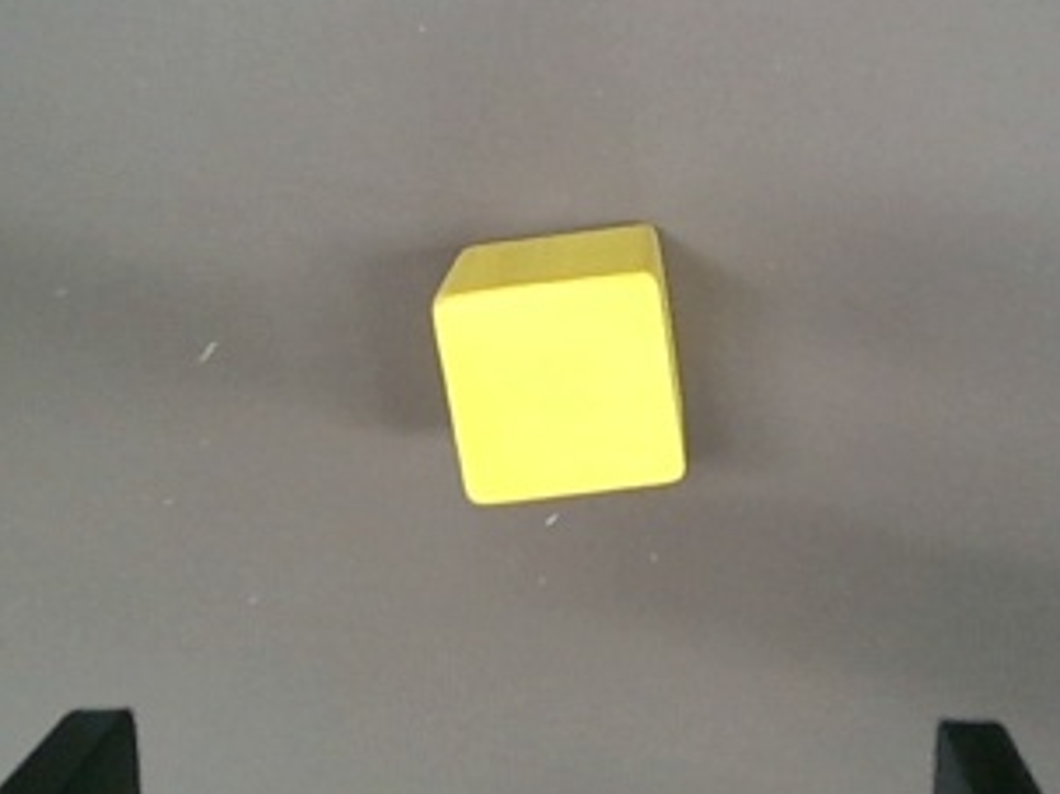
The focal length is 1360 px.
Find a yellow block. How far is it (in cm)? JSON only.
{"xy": [554, 344], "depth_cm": 29.5}
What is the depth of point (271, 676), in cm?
37.0
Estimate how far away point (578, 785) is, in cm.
37.7
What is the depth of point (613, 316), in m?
0.293
